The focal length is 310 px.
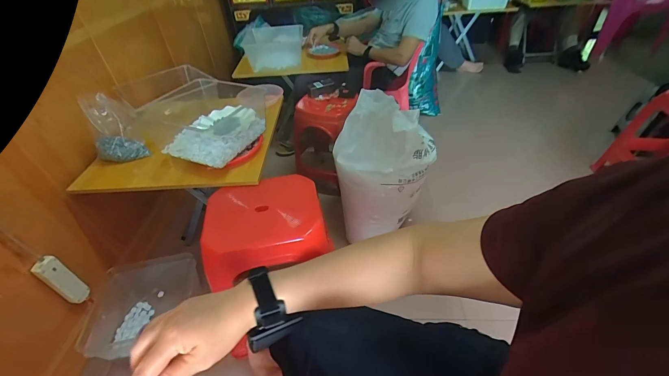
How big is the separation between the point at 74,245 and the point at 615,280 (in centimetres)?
131.1

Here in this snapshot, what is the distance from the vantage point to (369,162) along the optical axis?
109.7 cm

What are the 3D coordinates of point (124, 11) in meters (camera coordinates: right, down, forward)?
(-1.007, -0.849, 1.477)

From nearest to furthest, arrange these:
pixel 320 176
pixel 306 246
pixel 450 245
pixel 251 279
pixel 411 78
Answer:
1. pixel 450 245
2. pixel 251 279
3. pixel 306 246
4. pixel 320 176
5. pixel 411 78

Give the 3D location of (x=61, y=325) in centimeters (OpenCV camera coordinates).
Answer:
(-84.9, 42.7, 95.8)

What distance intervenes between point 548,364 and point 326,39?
7.123ft

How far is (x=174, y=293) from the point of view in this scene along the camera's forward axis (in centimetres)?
116.3

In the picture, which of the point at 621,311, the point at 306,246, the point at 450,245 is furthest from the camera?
the point at 306,246

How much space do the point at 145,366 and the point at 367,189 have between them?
0.904m

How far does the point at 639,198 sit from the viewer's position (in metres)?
0.191

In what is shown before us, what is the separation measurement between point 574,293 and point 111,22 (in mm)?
1964

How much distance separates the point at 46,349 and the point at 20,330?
0.374 ft

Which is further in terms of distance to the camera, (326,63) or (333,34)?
(333,34)

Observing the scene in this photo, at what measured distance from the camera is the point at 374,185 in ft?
3.690

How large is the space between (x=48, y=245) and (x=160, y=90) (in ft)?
2.683

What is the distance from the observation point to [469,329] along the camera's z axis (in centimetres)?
54.4

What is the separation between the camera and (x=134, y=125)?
1055 mm

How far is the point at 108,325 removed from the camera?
1.054 metres

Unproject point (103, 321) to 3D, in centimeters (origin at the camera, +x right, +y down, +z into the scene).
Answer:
(-78.1, 45.3, 104.0)

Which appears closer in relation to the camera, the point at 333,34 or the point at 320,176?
the point at 320,176

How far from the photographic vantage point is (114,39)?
1.530 metres

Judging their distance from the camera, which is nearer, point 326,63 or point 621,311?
point 621,311

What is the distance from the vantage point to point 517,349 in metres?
0.265
